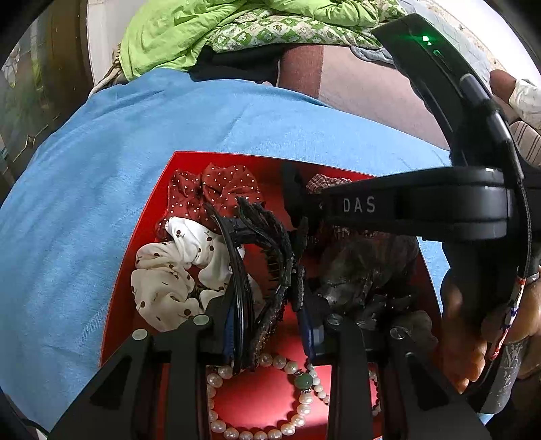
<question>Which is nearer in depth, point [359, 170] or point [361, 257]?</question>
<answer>Point [361, 257]</answer>
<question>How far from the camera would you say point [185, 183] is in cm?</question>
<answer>15.9 cm</answer>
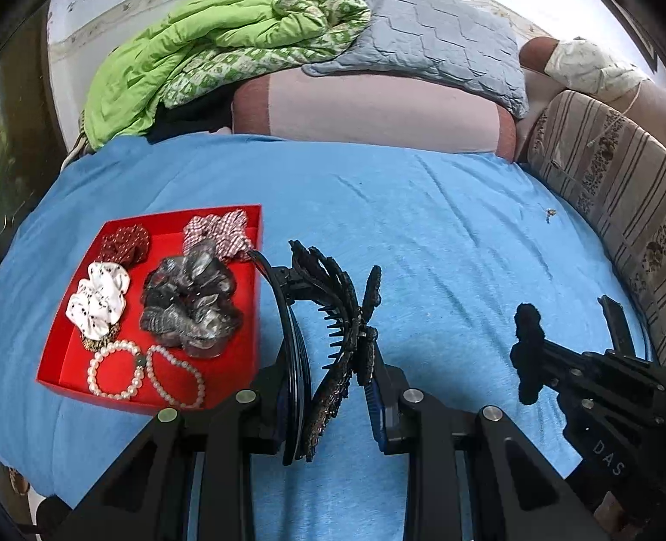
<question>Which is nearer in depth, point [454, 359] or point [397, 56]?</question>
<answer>Point [454, 359]</answer>
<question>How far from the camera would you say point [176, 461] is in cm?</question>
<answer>4.9 cm</answer>
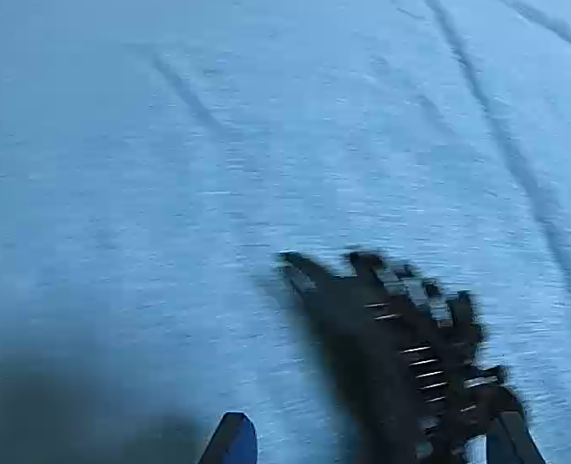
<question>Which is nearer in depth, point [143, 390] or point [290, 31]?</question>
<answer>Point [143, 390]</answer>
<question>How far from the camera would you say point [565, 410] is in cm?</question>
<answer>16.1 cm</answer>
